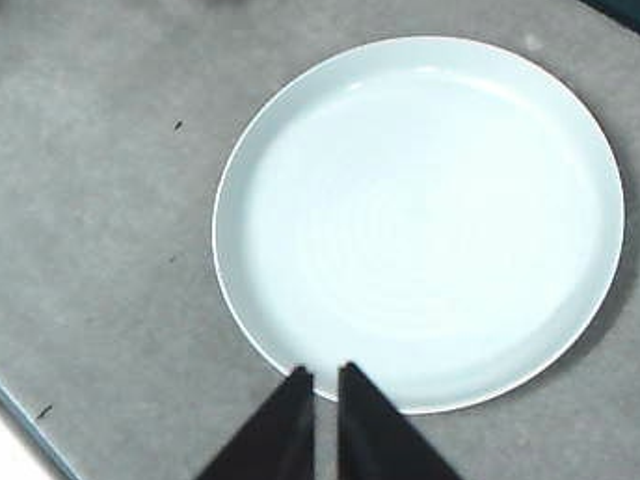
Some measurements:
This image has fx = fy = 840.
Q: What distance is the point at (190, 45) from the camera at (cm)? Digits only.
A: 46.5
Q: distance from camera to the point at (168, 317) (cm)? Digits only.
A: 40.5
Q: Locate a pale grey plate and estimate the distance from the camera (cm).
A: (417, 224), 39.0 centimeters
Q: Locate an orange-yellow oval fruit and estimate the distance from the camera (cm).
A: orange-yellow oval fruit not found
